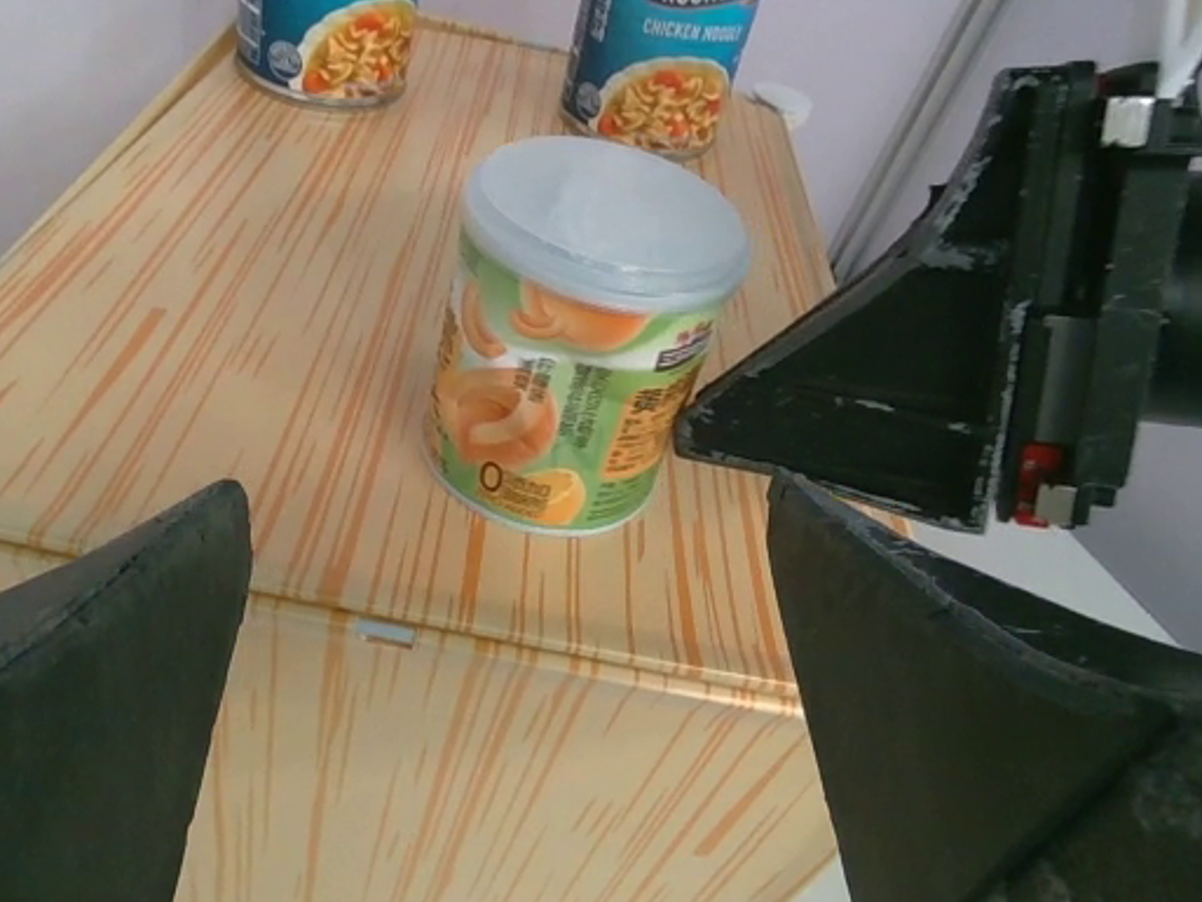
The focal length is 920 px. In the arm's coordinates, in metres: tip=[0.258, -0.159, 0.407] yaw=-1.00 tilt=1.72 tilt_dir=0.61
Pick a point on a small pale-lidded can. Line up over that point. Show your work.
Small pale-lidded can: pixel (603, 258)
Where the gripper would land: (430, 742)
Gap right in the picture: about 0.020 m
Gap up in the picture: about 0.072 m
Picture right, in the arm's axes = (cos(yaw), sin(yaw)) = (cos(-1.00), sin(-1.00)) = (0.540, -0.841)
Picture up, in the arm's axes = (-sin(yaw), cos(yaw)) = (0.841, 0.540)
Move = gap right * picture right + gap up * picture up = 0.020 * (0.540, -0.841) + 0.072 * (0.841, 0.540) = (0.071, 0.022) m
Goal = tip + move = (0.258, -0.159) + (0.071, 0.022) = (0.329, -0.137) m
Length of the move = sqrt(0.071^2 + 0.022^2) = 0.074 m
Lined up already (within 0.02 m)? 0.074 >= 0.02, so no
